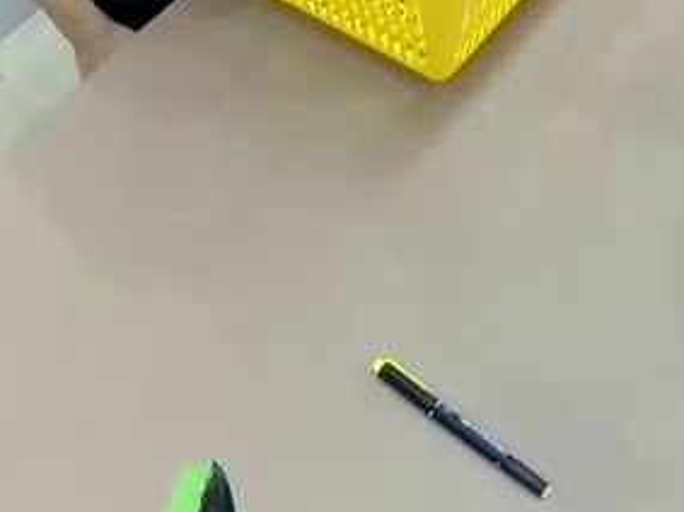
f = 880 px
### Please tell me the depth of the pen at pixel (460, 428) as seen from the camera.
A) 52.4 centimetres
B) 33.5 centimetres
A

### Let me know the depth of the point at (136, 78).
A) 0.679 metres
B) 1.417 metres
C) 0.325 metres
A

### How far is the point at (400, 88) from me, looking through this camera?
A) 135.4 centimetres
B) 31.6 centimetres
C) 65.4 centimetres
C

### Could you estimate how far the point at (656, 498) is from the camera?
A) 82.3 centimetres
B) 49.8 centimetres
B

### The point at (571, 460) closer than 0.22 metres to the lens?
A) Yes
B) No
B

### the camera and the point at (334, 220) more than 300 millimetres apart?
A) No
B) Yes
B

